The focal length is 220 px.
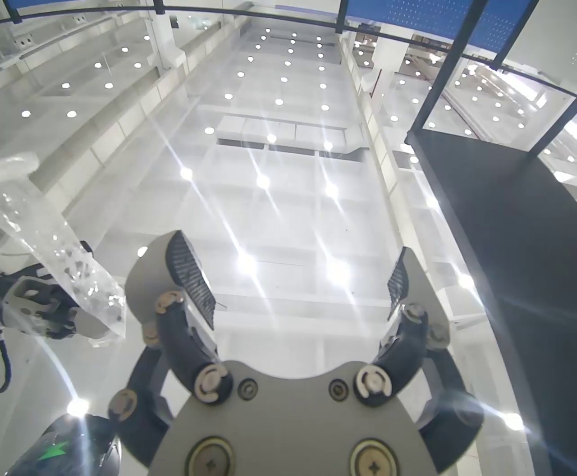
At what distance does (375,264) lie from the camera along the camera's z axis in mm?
4003

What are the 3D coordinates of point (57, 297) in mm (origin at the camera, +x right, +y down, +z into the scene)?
(-274, 69, 231)

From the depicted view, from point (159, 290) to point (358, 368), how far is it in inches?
3.03

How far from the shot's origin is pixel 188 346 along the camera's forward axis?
0.231 ft

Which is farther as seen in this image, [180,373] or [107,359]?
[107,359]

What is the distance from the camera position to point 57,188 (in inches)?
141.75

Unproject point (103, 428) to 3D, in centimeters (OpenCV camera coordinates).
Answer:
(-40.2, 40.0, 40.5)

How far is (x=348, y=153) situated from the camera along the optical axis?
17.415 ft

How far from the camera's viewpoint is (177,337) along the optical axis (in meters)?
0.07

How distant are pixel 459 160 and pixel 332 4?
6.051 ft

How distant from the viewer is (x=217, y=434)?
0.165 feet

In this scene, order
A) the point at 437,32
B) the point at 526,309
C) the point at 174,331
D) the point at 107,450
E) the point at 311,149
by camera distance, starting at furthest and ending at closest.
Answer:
the point at 311,149, the point at 437,32, the point at 107,450, the point at 526,309, the point at 174,331

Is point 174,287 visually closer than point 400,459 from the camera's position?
No

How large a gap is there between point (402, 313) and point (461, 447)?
4.3 cm

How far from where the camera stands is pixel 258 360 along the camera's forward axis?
329.8 centimetres

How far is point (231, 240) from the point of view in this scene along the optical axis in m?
4.29

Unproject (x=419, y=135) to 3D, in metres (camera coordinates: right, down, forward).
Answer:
(0.302, -0.247, 0.508)

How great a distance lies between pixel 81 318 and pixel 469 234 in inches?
21.97

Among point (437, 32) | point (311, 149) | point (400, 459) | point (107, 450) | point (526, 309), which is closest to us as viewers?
point (400, 459)

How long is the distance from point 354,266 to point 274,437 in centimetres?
412.8

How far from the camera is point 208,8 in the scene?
1551 mm

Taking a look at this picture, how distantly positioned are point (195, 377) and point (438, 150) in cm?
60.7

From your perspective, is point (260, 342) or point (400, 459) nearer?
point (400, 459)
